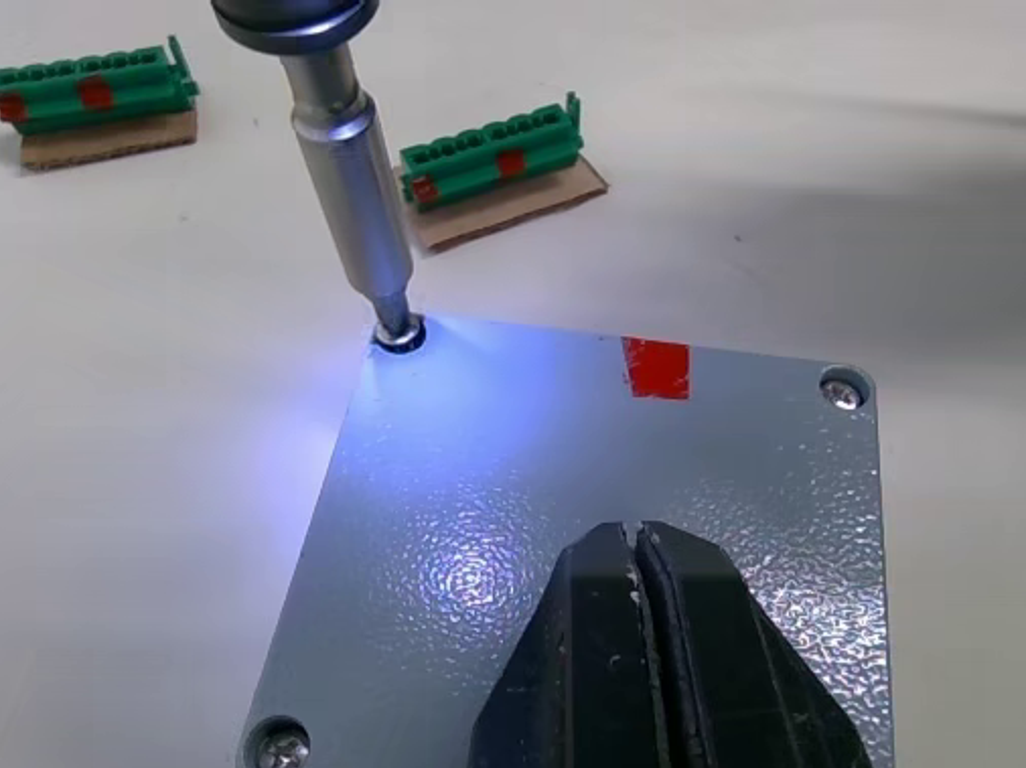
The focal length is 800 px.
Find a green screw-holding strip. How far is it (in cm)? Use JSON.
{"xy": [536, 142], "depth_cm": 19.7}
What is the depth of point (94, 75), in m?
0.201
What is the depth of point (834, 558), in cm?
10.4
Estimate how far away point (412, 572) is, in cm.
10.1
